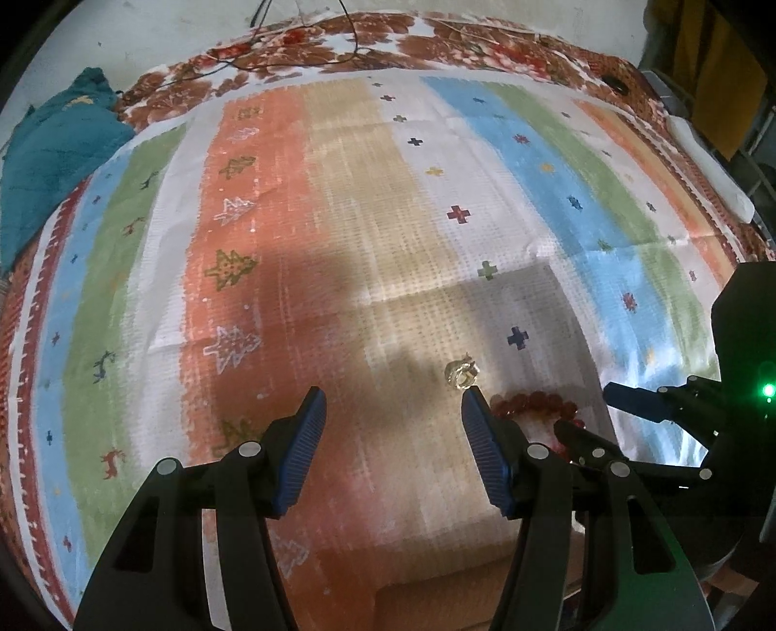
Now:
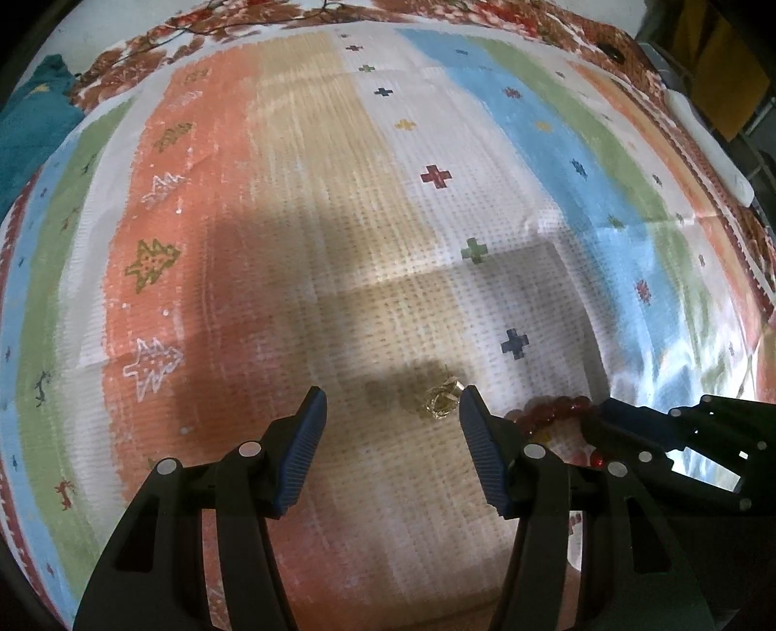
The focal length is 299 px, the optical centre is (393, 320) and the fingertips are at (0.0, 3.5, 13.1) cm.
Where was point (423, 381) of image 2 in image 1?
[449, 363]
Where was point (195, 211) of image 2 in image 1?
[267, 231]
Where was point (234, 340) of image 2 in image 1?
[306, 330]
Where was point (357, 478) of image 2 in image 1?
[400, 432]
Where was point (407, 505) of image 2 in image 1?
[437, 457]
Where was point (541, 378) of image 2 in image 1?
[540, 364]
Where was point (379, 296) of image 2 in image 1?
[417, 302]
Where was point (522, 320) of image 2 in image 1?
[524, 320]
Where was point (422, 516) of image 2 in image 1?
[448, 468]
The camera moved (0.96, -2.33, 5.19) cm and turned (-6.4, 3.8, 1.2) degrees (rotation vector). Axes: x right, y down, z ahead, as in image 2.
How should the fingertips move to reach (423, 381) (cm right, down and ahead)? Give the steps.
In image 1: (449, 363)
Lens distortion: small
Without the rotation = (449, 363) rotated by (6.4, -3.8, -1.2) degrees = (429, 328)
Shift in y = 328 − 381 = -53 px
Pixels from centre = 328 − 320 = 8 px
Depth = (focal length × move down − pixels from centre × move ahead) / shift = (299 × (-2.33) − 8 × 5.19) / (-53) = (-696.67 − 41.52) / (-53) = -738.19 / (-53) = 13.9 cm
Right of the camera = (x − centre x) × depth / focal length = (423 − 393) × 13.9 / 299 = 1.4 cm
Down from the camera = (y − centre y) × depth / focal length = (381 − 320) × 13.9 / 299 = 2.8 cm
From the fingertips = (right, down, depth) − fingertips = (1.4, 2.8, 13.9) − (0.0, 3.5, 13.1) = (1.4, -0.7, 0.8) cm
Would the fingertips close on that exact spot? maybe
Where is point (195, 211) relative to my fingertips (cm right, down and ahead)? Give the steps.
In image 1: (267, 231)
Lens distortion: too large to triangulate
Depth ≈ 15.0 cm
Right of the camera ≈ -12.6 cm
Down from the camera ≈ -6.9 cm
From the fingertips = (right, down, depth) − fingertips = (-12.6, -6.9, 15.0) − (0.0, 3.5, 13.1) = (-12.6, -10.4, 1.9) cm
Would the fingertips close on that exact spot? no
